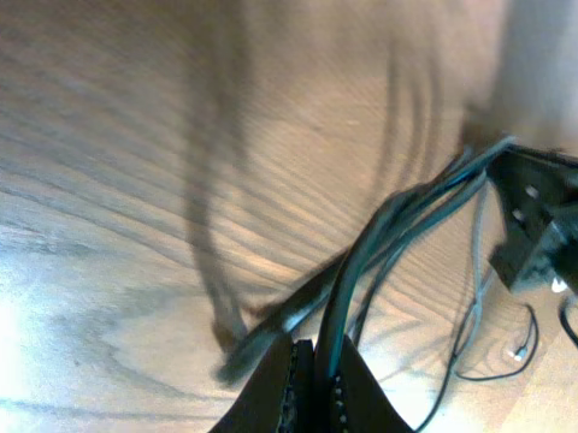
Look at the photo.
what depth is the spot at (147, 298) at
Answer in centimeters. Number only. 17.1
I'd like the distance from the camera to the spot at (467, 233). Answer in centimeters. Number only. 34.1
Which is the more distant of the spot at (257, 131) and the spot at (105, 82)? spot at (257, 131)
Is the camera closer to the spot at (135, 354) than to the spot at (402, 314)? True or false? True
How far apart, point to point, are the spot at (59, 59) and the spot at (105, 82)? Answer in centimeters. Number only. 1.3
